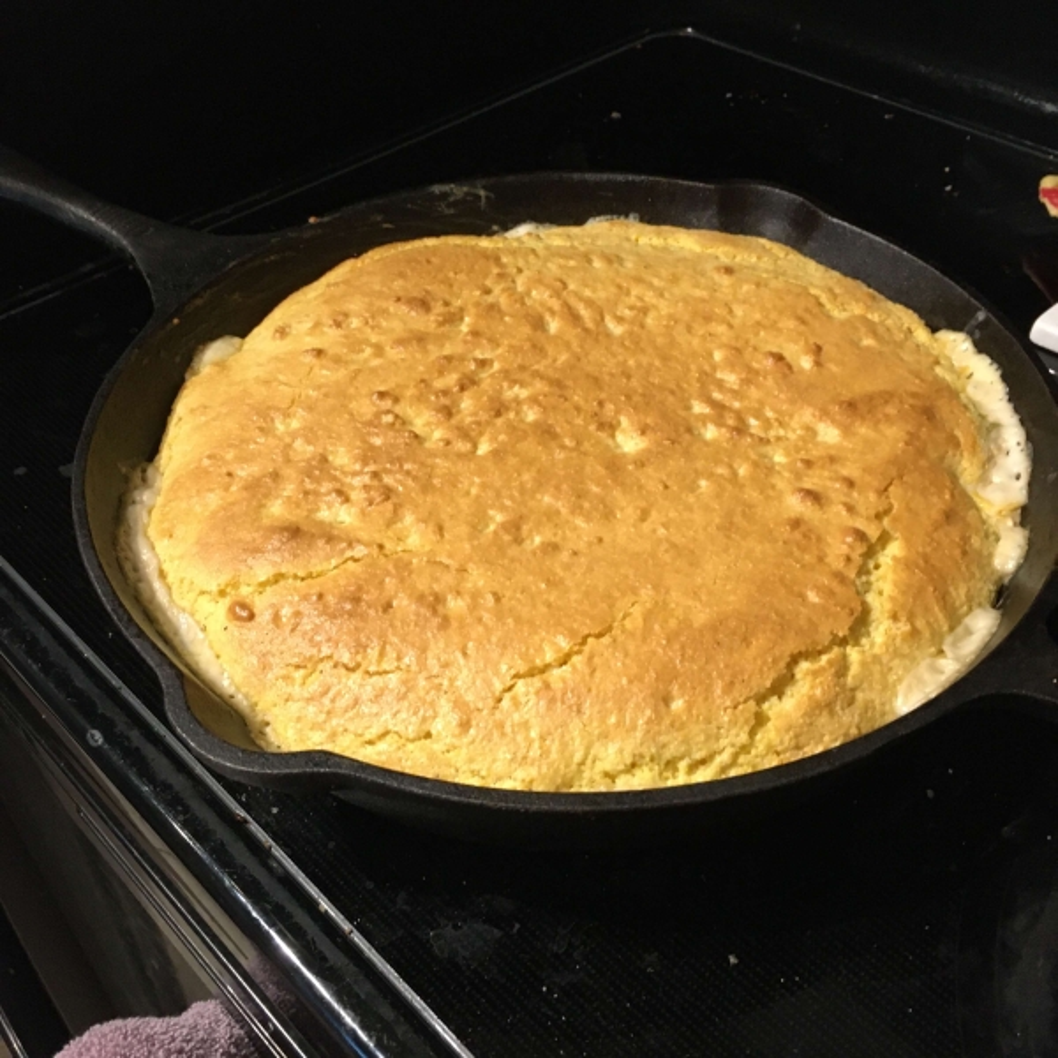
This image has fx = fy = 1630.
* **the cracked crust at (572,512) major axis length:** 260 millimeters
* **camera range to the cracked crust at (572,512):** 512 millimeters
